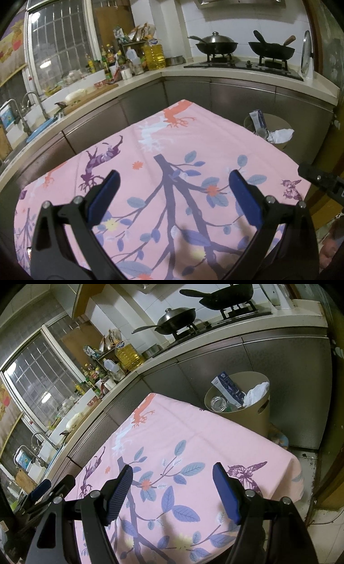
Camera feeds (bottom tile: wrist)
Tell me which of the blue-and-white carton at (x=227, y=388) and the round beige trash bin at (x=261, y=410) is more distant from the lens. Tell me briefly.
the blue-and-white carton

I want to know how far point (x=216, y=348) is from the camera. (in cm) Tell me briefly.
About 49.4 cm from the camera.

Please tell me the depth of point (x=221, y=514) as seen from the camera. (in cm) Tell me briefly.
About 15.7 cm.

point (x=232, y=379) or point (x=193, y=437) nearer to camera
Tell me briefly.
Point (x=193, y=437), by the look of it.

Which one's further back, point (x=104, y=372) or point (x=106, y=489)? Tell me briefly.
Point (x=104, y=372) is farther.

